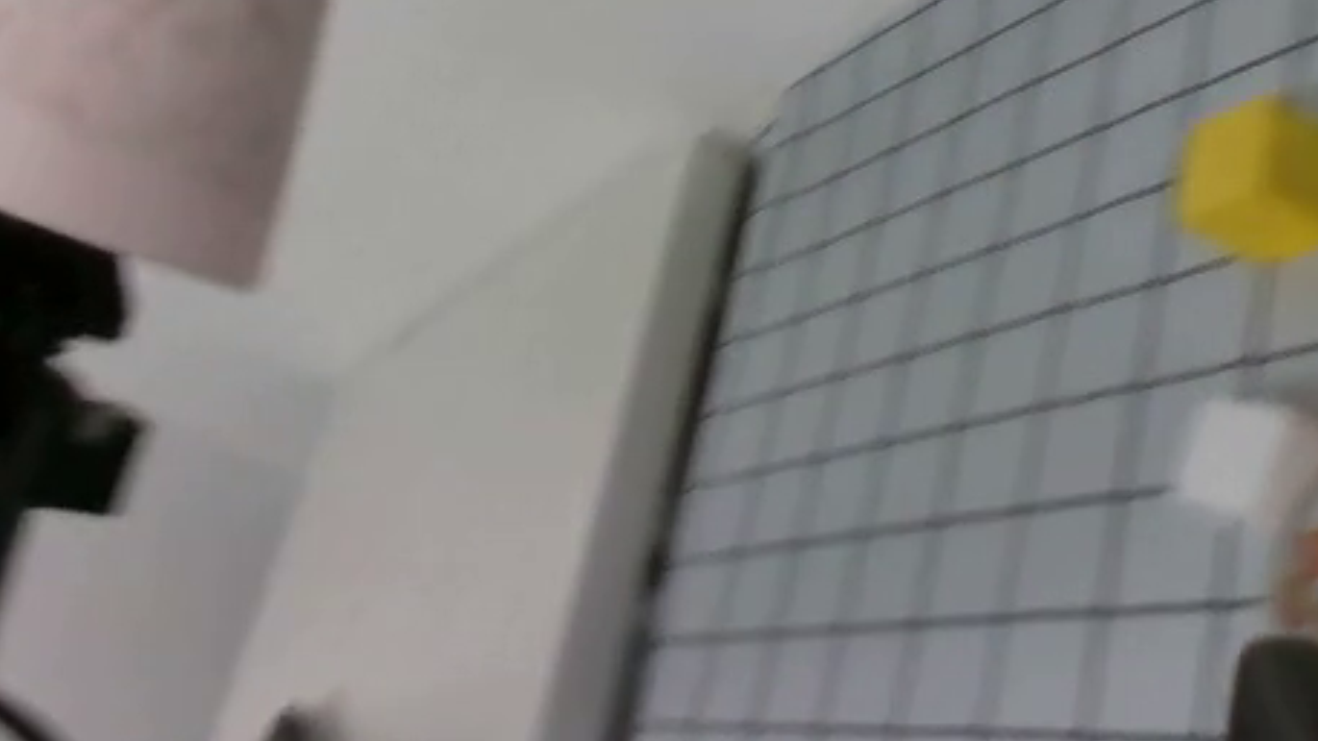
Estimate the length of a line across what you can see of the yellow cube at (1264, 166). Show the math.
Physical span ≈ 5.0 cm
Opposite edges: (1264, 99), (1264, 260)
Span in the image = 260 − 99 = 161 px
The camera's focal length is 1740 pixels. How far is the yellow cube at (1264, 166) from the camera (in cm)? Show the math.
Distance = focal length × physical span ÷ span in the image = 1740 × 5.0 ÷ 161 = 54.0 cm
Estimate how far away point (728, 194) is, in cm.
101.9
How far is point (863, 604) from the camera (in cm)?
68.3
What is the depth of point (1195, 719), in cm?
50.0
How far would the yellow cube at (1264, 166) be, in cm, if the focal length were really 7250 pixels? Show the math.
Distance = focal length × physical span ÷ span in the image = 7250 × 5.0 ÷ 161 = 225.2 cm
